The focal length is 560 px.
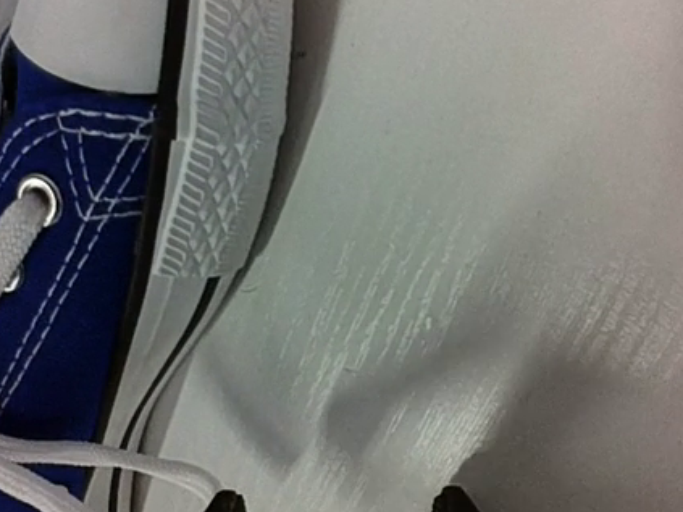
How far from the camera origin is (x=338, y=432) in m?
0.110

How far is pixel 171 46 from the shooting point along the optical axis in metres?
0.081

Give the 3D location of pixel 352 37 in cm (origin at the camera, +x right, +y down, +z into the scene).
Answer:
(0.2, -4.2, 10.1)

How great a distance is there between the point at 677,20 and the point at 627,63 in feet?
0.036

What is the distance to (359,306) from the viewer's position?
0.105 m

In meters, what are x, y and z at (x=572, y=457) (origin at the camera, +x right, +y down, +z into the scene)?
(0.038, 0.034, 0.083)

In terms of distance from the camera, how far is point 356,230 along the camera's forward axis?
0.104 meters

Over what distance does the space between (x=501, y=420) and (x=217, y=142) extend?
0.221 ft

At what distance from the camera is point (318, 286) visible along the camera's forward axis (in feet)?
0.360

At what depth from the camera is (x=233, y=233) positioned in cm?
10.5

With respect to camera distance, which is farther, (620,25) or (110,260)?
(110,260)

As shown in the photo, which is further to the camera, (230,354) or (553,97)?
(230,354)

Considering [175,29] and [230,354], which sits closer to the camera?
[175,29]

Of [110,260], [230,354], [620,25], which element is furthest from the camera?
[230,354]

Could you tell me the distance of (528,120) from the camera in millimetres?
84

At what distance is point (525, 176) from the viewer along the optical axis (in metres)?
0.085

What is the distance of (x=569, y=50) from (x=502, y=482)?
0.073 meters

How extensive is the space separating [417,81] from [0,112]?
0.088 meters

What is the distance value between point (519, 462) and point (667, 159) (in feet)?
0.182

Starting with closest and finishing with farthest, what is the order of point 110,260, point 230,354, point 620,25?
point 620,25, point 110,260, point 230,354

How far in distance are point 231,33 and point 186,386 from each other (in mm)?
90

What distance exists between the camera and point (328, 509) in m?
0.114

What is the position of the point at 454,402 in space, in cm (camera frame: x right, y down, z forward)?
(2.0, 2.6, 9.5)
